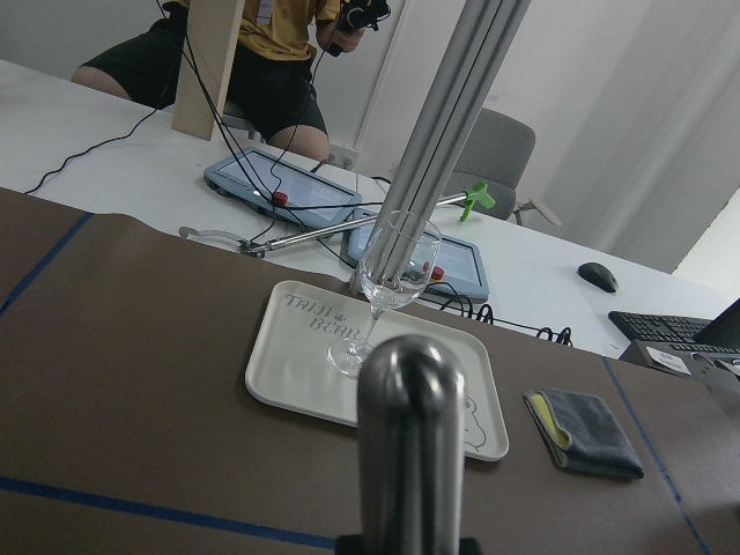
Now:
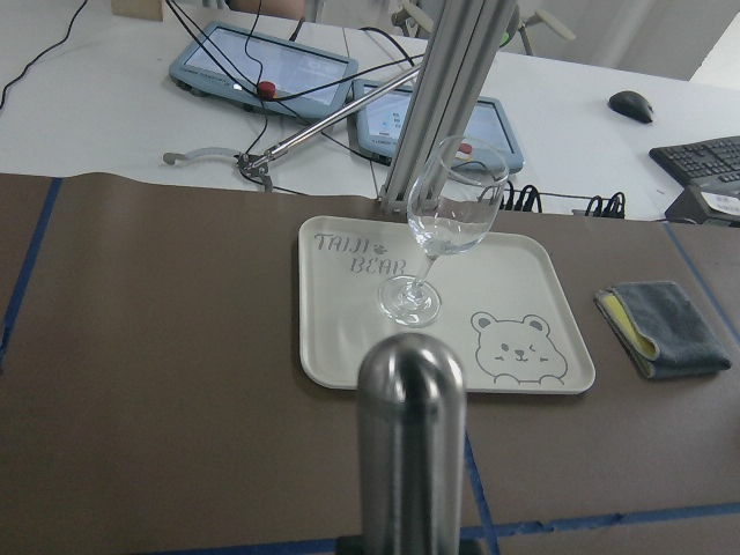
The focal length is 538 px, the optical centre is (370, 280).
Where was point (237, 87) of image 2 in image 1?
[256, 193]
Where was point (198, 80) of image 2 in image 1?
[225, 182]
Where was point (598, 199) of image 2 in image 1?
[548, 332]
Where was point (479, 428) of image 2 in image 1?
hidden
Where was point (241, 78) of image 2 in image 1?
[261, 187]
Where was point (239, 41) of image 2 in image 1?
[268, 163]
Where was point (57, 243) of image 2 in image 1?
[72, 253]
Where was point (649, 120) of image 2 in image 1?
[612, 290]
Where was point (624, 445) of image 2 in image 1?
[526, 516]
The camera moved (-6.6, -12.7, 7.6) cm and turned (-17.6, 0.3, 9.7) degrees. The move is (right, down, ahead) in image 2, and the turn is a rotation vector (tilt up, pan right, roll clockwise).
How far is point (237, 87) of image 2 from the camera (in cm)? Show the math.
Same point in image 1: (256, 193)
Lens distortion: small
Corrected for the turn = (256, 193) rotated by (17.6, -0.3, -9.7) degrees = (212, 33)
Parallax in y = 33 − 87 = -54 px
Pixels from centre = 33 − 280 = -247 px
Depth = (focal length × move down − pixels from centre × move ahead) / parallax = (538 × (-12.7) − (-247) × 7.6) / (-54) = (-6832.6 − (-1877.2)) / (-54) = -4955.4 / (-54) = 91.8 cm
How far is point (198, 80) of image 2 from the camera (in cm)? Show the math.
Same point in image 1: (225, 182)
Lens distortion: small
Corrected for the turn = (225, 182) rotated by (17.6, -0.3, -9.7) degrees = (176, 26)
Parallax in y = 26 − 80 = -54 px
Pixels from centre = 26 − 280 = -254 px
Depth = (focal length × move down − pixels from centre × move ahead) / parallax = (538 × (-12.7) − (-254) × 7.6) / (-54) = (-6832.6 − (-1930.4)) / (-54) = -4902.2 / (-54) = 90.8 cm
